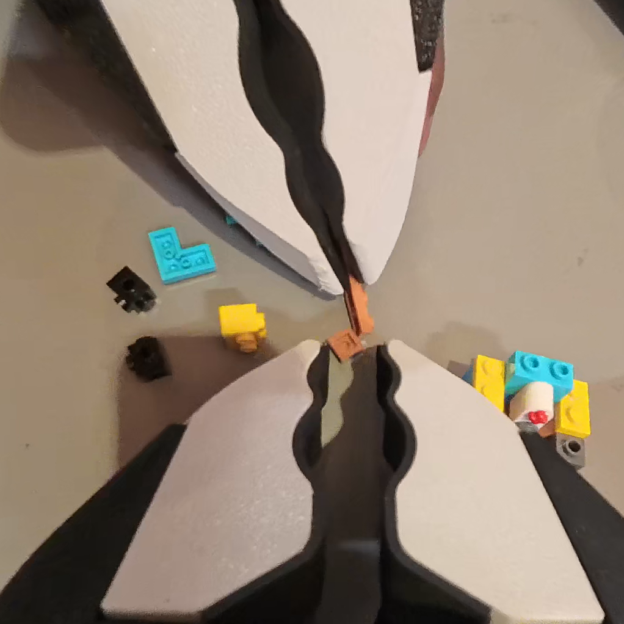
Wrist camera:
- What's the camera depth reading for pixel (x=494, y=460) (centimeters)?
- 8.3 cm
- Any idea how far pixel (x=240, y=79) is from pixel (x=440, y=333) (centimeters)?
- 8.7 cm
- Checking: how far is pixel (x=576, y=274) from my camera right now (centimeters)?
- 16.1 cm
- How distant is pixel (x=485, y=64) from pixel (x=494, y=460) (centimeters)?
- 16.0 cm
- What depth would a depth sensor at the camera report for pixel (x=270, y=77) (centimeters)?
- 18.3 cm
